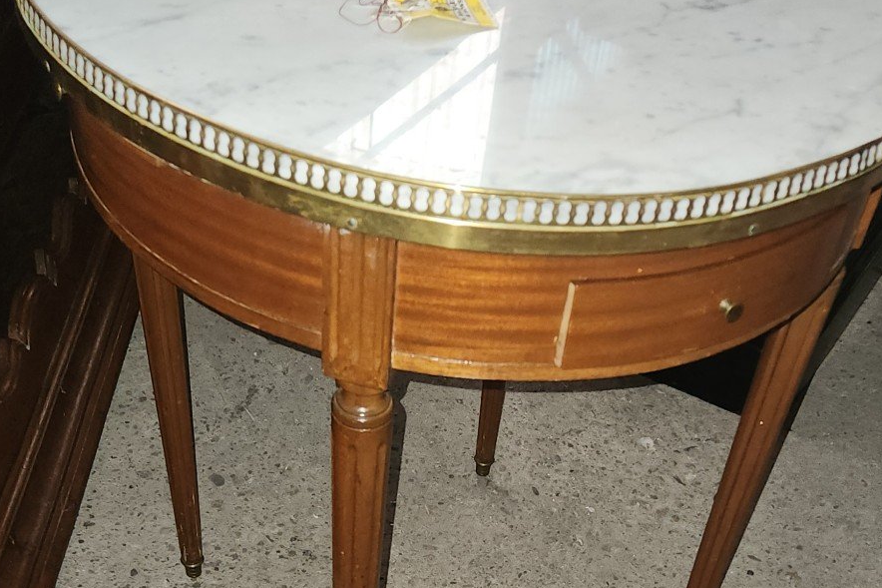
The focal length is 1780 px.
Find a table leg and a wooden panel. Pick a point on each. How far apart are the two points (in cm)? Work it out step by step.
Table leg: at (357, 494), depth ≈ 119.4 cm
Wooden panel: at (605, 303), depth ≈ 111.0 cm
Offset in the image plane ≈ 20.4 cm
Depth offset = 119.4 − 111.0 = 8.4 cm
Total distance = √(offset in the image plane² + depth offset²) = √(20.4² + 8.4²) = 22.1 cm
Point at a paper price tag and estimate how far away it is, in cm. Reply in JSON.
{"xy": [436, 0], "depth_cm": 120.4}
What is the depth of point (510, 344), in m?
1.122
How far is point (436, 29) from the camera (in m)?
1.177
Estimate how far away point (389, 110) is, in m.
1.098
